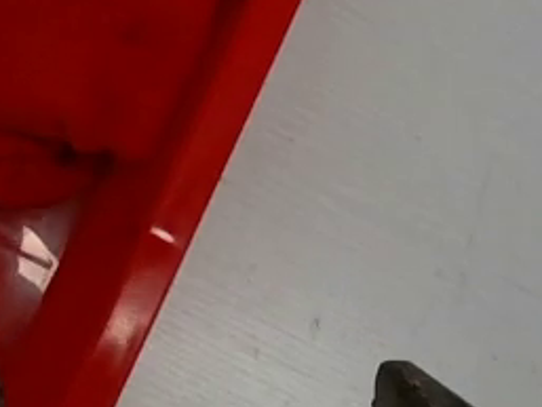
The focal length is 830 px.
1. dist point (x=507, y=55) to point (x=433, y=142) in inches? No need to be exact.
2 inches.
2. What's the camera's distance to point (x=441, y=60) in inches? No need to be exact.
14 inches.
3. I want to know how far point (x=55, y=201) is from point (x=441, y=60). In inches, please. No need to be exact.
7 inches.
4. Give me the range from the camera to point (x=507, y=55). In inches, please. No need to be exact.
14 inches.
5. I want to know how far point (x=155, y=239) is from the camera. In inches, please. No need to be exact.
9 inches.
6. Point (x=150, y=363) is how far from the camera in inches? No need to be exact.
11 inches.
7. how far away is point (x=55, y=201) from the camera in this shot
In inches, please. No need to be exact.
11 inches.
